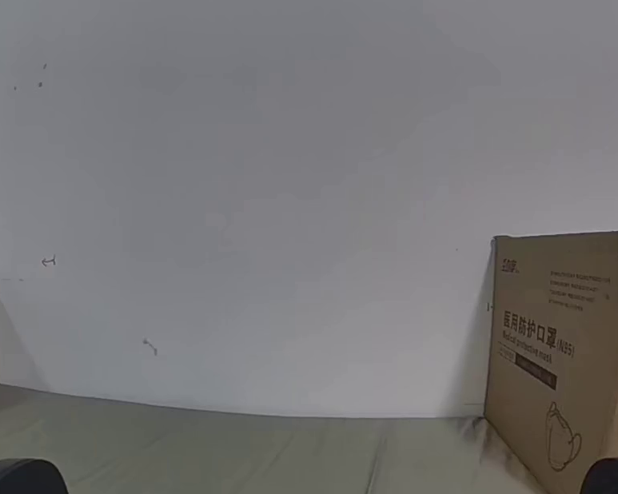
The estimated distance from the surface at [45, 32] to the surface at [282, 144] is 89.4 centimetres.
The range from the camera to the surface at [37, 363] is 119.8 centimetres.
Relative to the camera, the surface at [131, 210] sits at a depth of 119.0 centimetres.
